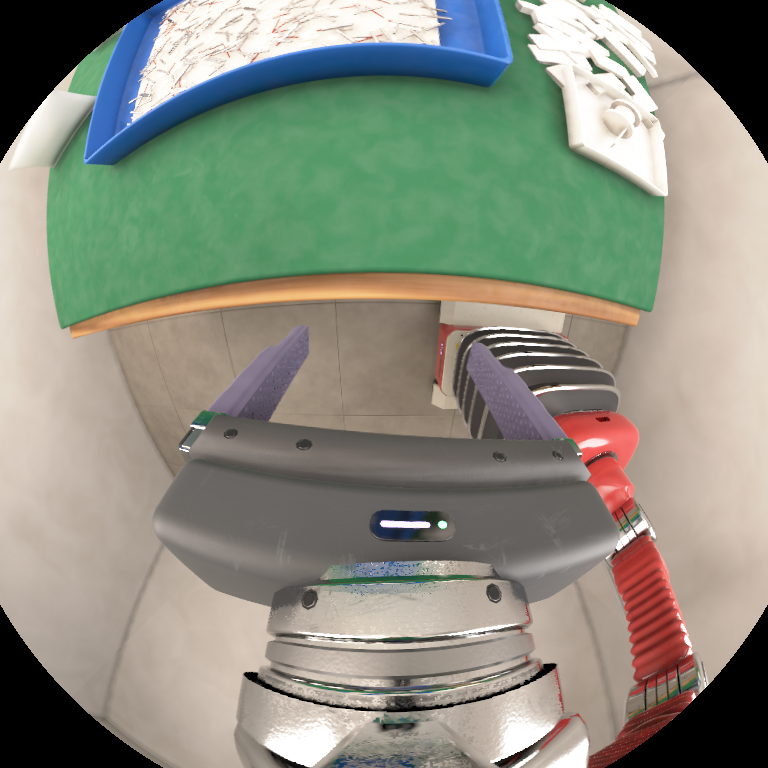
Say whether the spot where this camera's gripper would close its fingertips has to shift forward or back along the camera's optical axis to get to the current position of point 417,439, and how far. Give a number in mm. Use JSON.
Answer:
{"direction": "back", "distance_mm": 127}

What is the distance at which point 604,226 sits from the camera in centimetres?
31.2

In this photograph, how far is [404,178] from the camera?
1.014 ft

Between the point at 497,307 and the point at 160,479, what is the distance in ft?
8.888

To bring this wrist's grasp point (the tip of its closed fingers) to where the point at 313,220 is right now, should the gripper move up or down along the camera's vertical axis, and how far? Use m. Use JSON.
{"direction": "up", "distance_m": 0.217}

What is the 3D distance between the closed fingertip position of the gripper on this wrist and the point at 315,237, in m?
0.266

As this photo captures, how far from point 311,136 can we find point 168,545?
0.475 meters

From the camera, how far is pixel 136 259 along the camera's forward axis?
1.103 ft

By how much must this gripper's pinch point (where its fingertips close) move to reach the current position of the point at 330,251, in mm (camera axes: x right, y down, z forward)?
(-86, -172, 159)

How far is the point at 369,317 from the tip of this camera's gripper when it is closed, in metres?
0.993

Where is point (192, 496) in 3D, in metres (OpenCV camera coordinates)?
(-0.046, 0.027, 0.049)

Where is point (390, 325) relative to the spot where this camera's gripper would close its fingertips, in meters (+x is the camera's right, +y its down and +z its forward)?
(0.024, -0.234, 0.972)

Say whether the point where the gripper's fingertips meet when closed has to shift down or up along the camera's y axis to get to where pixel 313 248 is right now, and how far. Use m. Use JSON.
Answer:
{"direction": "up", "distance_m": 0.178}

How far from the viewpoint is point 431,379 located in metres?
1.312

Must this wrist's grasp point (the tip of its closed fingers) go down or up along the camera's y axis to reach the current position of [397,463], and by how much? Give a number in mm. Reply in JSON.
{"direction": "down", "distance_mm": 50}

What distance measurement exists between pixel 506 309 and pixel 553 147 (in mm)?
759

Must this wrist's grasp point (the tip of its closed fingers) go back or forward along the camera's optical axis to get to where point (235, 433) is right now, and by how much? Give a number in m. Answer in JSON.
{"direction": "back", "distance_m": 0.135}

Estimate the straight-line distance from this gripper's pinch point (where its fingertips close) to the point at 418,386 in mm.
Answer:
1138

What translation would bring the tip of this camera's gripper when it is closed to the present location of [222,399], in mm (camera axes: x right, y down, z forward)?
(-76, 36, -104)

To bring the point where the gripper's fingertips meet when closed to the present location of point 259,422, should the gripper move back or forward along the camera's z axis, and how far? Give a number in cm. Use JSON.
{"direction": "back", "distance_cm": 12.8}
